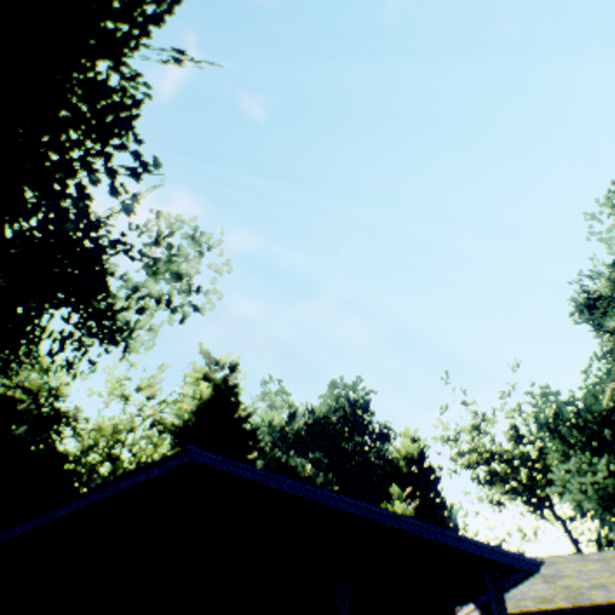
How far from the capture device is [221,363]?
4382 centimetres

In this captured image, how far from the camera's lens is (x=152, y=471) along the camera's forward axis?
9.93 m

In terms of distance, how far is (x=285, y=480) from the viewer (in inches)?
377

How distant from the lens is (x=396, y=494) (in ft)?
140

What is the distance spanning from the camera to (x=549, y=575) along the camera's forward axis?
58.5 ft

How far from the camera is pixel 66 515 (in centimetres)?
971

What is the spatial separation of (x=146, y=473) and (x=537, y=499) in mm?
46660

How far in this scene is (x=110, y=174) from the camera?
17.2 metres

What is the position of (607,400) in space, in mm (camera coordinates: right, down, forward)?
(17478, 5412, 30546)

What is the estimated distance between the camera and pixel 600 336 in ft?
119

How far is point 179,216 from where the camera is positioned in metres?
27.1

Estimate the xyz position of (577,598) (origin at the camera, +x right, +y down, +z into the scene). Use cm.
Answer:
(757, 810, 1500)

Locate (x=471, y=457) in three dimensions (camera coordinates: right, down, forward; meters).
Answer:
(15.97, 14.39, 52.48)
